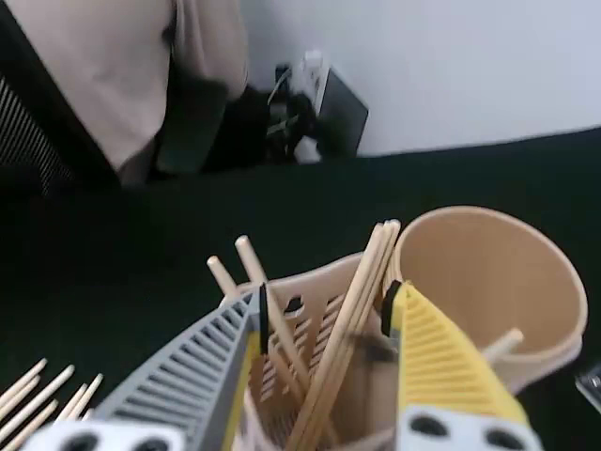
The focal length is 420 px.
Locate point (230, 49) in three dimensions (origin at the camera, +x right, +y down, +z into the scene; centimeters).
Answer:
(-8.7, -23.4, 55.2)

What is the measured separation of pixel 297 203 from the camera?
1.326 feet

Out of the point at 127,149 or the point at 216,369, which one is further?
the point at 127,149

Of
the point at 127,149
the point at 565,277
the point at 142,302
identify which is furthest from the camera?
the point at 127,149

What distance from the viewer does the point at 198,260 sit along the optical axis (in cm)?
35.9

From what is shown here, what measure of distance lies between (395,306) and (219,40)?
503 mm

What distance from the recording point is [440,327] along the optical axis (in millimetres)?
109

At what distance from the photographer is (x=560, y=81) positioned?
0.59m

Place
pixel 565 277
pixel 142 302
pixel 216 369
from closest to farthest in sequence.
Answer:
pixel 216 369 < pixel 565 277 < pixel 142 302

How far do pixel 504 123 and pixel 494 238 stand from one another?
55.9 cm

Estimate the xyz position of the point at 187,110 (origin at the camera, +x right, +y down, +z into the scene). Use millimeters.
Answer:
(-138, -149, 531)

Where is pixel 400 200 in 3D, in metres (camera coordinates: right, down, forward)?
(0.101, -0.028, 0.418)

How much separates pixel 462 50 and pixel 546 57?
0.15m

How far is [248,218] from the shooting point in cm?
38.8

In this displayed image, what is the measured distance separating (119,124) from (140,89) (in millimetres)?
46

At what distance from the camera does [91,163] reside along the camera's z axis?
1.393 ft

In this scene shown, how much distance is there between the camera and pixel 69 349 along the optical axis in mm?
306

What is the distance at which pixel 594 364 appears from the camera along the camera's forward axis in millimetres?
339

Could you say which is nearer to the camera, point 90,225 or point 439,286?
point 439,286

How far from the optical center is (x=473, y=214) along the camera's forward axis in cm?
20.2

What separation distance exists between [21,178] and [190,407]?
0.40m

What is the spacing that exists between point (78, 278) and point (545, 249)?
0.32 m

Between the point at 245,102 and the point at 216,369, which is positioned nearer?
the point at 216,369
